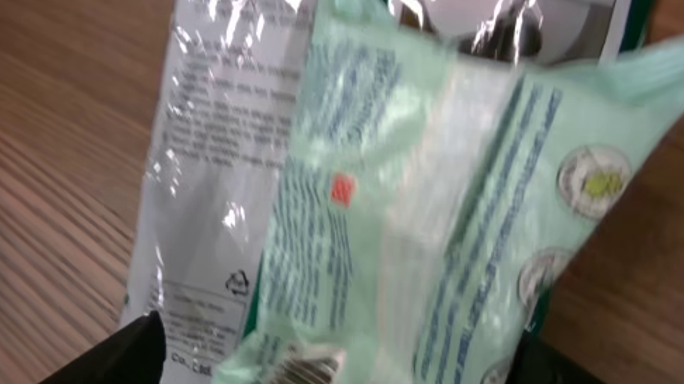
How much distance separates the camera from the spot at pixel (577,227), in centimetres? Return JSON.
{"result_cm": 8.0}
Which one is less deep in the scene, the spot at pixel (607,273) or the spot at pixel (581,200)? Return JSON.
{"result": "spot at pixel (581,200)"}
What's the z-distance of the spot at pixel (624,154) from the camera, in centimetres? Return JSON.
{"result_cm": 7.8}
Depth estimate for the spot at pixel (114,370), please. Measure in centimetres. Return JSON.
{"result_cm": 7.3}
depth of the spot at pixel (203,26)
Measure in centimetres. Return JSON.
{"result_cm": 14.3}
depth of the spot at pixel (636,175)
Measure in centimetres. Return JSON.
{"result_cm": 12.0}
